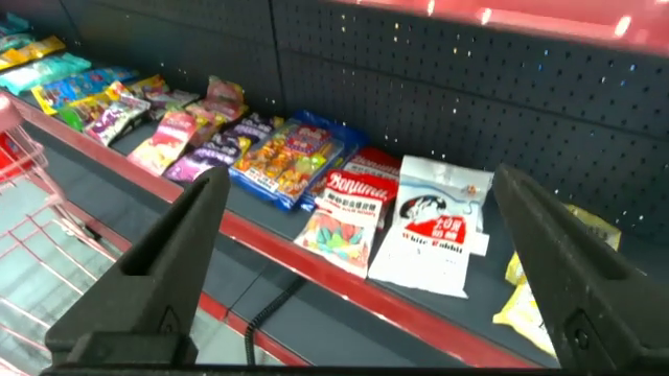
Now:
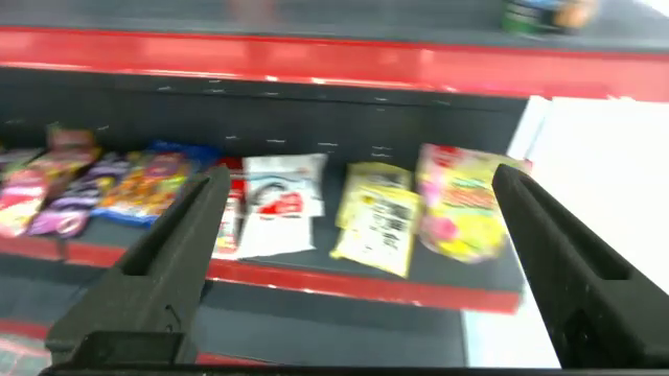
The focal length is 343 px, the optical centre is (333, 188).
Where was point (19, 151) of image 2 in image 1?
[180, 94]
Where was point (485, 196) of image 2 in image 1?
out of view
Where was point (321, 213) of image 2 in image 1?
[483, 253]
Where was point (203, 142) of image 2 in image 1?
[352, 125]
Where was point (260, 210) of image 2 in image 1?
[409, 226]
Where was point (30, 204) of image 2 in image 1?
[176, 147]
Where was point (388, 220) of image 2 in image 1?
hidden
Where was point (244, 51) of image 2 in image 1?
out of view
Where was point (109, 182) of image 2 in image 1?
[247, 144]
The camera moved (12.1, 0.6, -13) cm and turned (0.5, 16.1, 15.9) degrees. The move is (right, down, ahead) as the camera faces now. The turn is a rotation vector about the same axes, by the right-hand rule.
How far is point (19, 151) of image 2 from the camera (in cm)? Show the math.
In image 1: (180, 94)
Lens distortion: small
With the camera's turn undone = (180, 94) rotated by (-0.5, -16.1, -15.9) degrees = (20, 148)
Shift in y = 148 − 151 = -3 px, too small to triangulate
Depth by eye ≈ 89.0 cm
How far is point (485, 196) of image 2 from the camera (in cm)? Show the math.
In image 1: out of view, so can't triangulate
Depth by eye ≈ 54.7 cm
